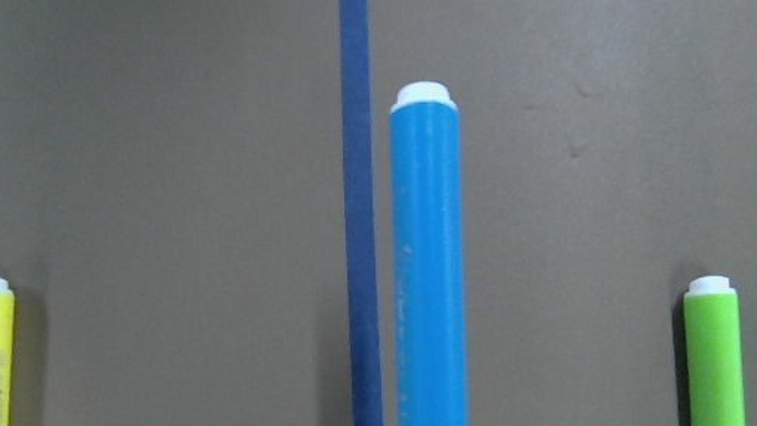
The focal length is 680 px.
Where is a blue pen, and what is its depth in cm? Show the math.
Location: (426, 171)
Opposite edges: (398, 373), (463, 371)
Size in pixels = √((463 - 398)² + (373 - 371)²) = 65 px
True size ≈ 1.3 cm
Depth = focal length · true size / size in pixels = 680 · 1.3 / 65 = 13.6 cm
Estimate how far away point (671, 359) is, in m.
0.22
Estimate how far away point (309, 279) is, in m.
0.23
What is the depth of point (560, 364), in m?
0.23
